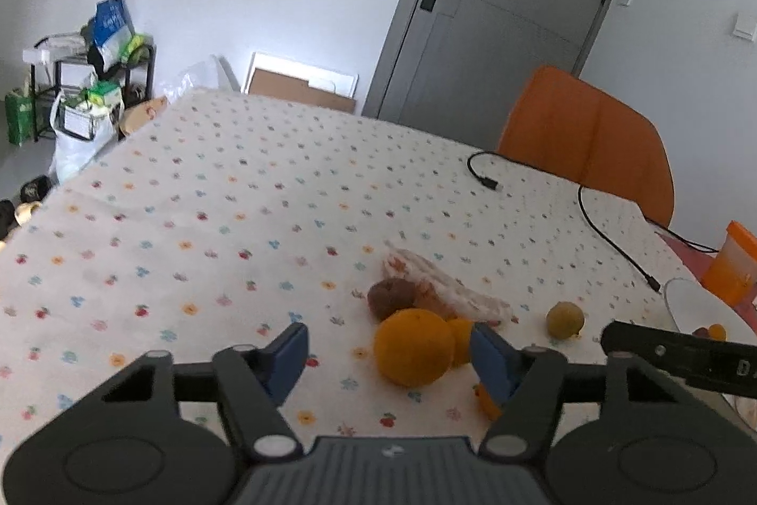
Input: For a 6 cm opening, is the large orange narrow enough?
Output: Yes.
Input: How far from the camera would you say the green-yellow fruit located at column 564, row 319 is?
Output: 24 cm.
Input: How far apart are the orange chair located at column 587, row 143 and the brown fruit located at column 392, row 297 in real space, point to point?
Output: 71 cm.
